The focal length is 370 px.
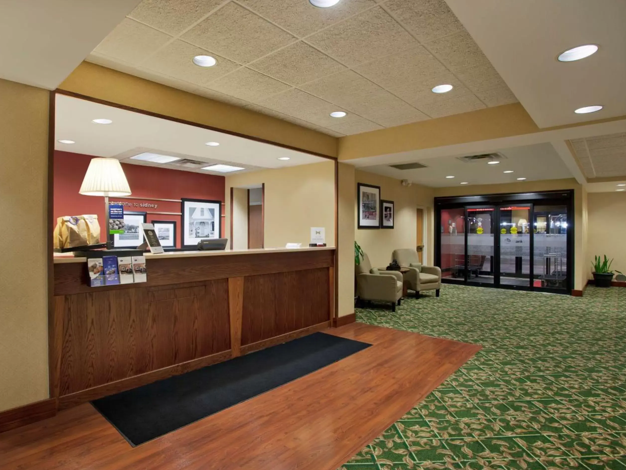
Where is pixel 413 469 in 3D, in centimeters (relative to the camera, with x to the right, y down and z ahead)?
(59, 138, 220)

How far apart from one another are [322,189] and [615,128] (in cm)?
344

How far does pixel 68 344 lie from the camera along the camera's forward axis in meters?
2.85

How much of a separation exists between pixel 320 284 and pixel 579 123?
352cm

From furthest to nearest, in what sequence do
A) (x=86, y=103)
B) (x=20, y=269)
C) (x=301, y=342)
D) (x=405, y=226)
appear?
(x=405, y=226) > (x=301, y=342) > (x=86, y=103) > (x=20, y=269)

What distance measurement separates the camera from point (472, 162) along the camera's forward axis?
684cm

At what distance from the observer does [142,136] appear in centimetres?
422

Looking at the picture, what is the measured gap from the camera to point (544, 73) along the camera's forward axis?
2.67 m

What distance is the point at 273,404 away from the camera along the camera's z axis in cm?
301

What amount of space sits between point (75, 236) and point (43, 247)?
0.30m

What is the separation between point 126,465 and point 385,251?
6885 millimetres

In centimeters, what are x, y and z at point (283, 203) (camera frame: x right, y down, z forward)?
(-50, -53, 621)

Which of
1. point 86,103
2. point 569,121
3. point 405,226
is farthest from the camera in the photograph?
point 405,226

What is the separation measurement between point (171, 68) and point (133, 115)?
0.67 metres

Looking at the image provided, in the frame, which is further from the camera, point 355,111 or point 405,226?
point 405,226

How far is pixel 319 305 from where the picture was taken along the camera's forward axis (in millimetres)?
5339

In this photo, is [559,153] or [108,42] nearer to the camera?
[108,42]

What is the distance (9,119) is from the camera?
2.46m

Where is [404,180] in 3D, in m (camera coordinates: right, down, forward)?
(2.18, -1.31, 8.90)

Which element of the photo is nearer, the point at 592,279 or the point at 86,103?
the point at 86,103

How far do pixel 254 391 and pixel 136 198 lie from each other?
441 cm

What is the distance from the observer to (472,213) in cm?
1026

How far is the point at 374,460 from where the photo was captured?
228cm
